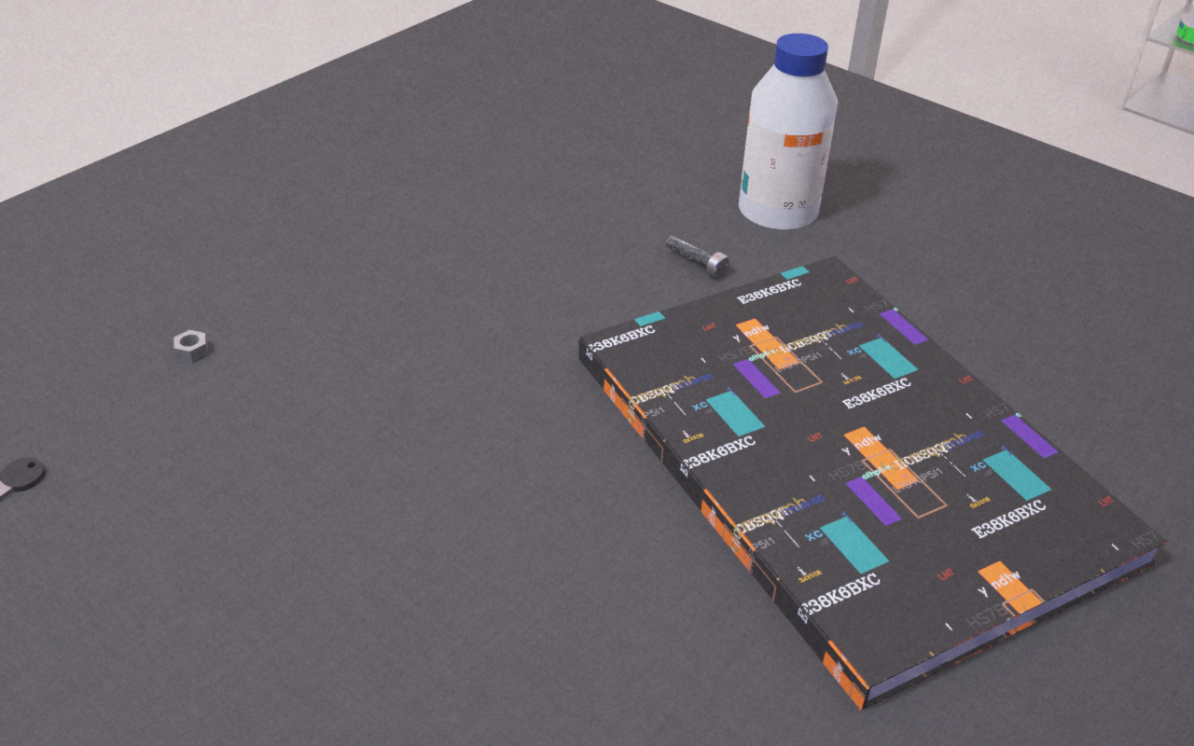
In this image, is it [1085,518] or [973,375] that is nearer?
[1085,518]

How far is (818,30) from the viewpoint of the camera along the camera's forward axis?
2.54 meters

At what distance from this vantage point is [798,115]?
701 millimetres

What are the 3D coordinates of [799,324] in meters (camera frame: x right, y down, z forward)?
(0.110, -0.026, 0.653)

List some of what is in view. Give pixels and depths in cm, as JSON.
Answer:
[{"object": "nut", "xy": [190, 346], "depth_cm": 63.7}, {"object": "bolt", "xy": [701, 257], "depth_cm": 70.9}]

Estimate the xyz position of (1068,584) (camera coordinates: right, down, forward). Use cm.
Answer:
(20.4, 9.1, 52.0)

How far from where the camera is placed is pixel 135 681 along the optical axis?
489mm

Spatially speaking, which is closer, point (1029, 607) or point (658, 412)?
point (1029, 607)

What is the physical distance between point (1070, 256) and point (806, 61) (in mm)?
207

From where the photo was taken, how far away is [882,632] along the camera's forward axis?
49.8 centimetres

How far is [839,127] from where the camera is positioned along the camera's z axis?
0.85m

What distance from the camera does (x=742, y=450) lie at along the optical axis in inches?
22.75

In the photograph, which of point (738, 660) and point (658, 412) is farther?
point (658, 412)

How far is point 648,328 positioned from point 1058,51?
2.17 m

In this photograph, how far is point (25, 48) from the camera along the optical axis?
2.38 metres

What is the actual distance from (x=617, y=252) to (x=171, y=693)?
1.200 feet

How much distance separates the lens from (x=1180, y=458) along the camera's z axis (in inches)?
23.79

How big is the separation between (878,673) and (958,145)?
472 millimetres
